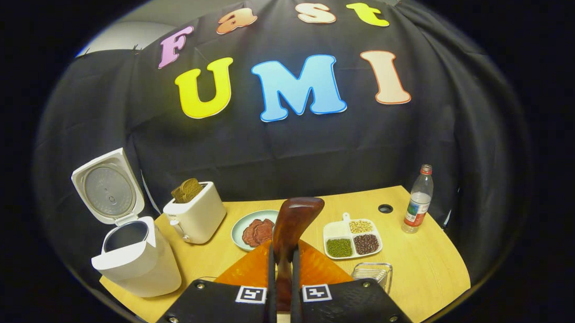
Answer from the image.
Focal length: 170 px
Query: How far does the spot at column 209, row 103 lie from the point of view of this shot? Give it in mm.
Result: It's about 660 mm away.
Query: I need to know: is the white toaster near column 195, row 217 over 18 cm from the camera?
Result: yes
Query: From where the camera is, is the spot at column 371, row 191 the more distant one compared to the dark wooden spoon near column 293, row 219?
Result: yes
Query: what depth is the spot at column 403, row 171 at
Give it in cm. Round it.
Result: I'd say 63 cm.
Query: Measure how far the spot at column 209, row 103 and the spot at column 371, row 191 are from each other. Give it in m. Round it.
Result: 0.81 m or so.
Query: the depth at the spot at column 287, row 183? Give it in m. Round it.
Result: It's roughly 0.73 m from the lens.
